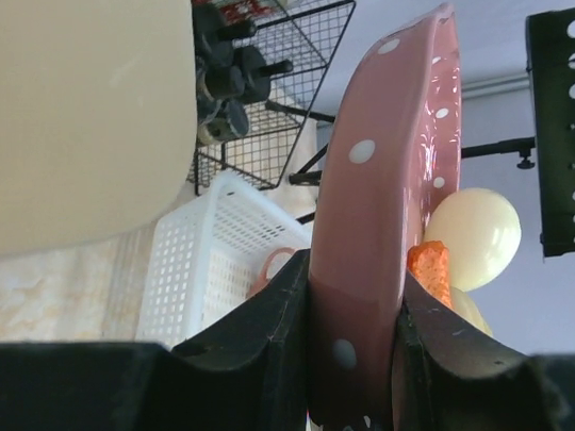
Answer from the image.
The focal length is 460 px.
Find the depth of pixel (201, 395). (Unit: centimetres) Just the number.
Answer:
4.6
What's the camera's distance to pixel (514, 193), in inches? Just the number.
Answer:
34.4
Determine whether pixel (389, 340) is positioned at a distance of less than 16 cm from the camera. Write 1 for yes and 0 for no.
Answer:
1
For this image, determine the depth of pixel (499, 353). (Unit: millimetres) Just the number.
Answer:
69
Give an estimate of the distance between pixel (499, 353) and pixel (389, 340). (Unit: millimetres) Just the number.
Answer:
31
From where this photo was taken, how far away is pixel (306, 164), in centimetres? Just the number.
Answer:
96.3
